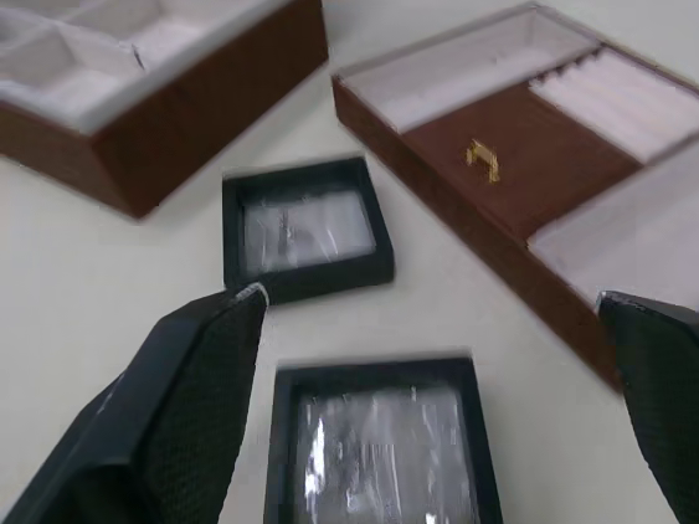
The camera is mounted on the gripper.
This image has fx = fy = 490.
Query: Say someone nudges the gold clasp straight away from the middle of the picture. Would it slide right or left?
Result: right
Query: The gold clasp would linger in the frame longest under a pan in which direction, right or left?
Result: right
